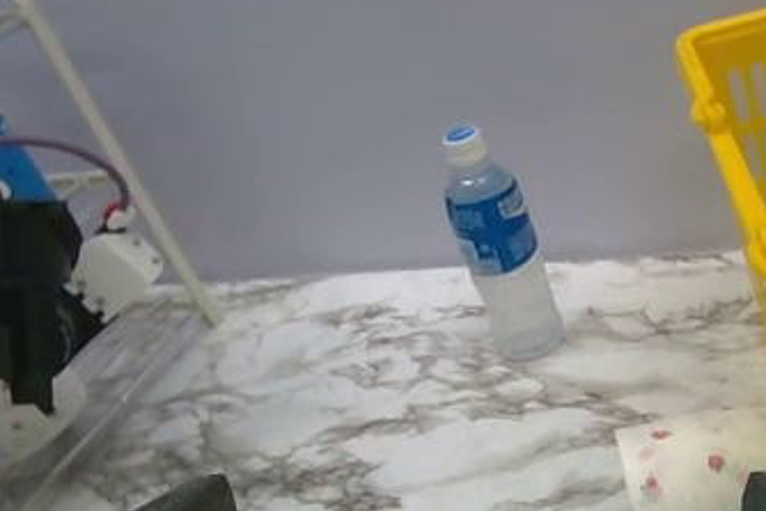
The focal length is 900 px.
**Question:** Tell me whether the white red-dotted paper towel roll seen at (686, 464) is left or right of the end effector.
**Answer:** Right.

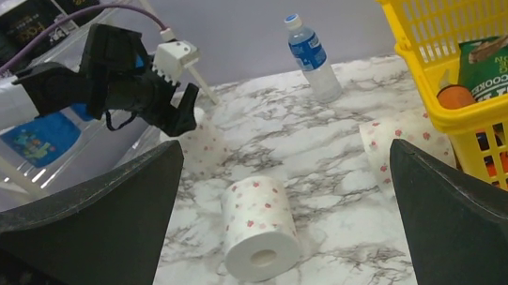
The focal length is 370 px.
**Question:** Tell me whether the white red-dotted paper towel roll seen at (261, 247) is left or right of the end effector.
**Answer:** Left.

